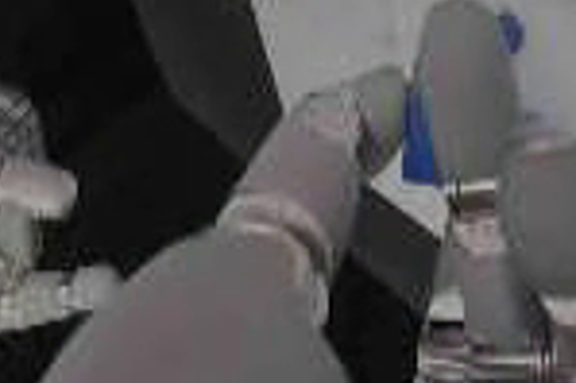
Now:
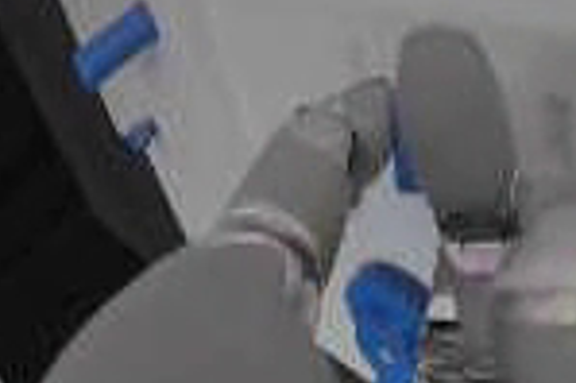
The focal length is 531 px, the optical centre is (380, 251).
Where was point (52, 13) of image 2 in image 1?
out of view
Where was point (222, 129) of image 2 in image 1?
out of view
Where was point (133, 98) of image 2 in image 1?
out of view
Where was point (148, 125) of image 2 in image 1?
out of view
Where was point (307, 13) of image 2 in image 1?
out of view
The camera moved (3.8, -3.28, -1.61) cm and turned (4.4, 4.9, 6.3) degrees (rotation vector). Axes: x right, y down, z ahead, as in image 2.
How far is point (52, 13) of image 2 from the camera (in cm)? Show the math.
Match in image 1: out of view, so can't triangulate
Depth by eye ≈ 30.8 cm
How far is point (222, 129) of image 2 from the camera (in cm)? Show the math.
Match in image 1: out of view, so can't triangulate
Depth by eye ≈ 22.3 cm
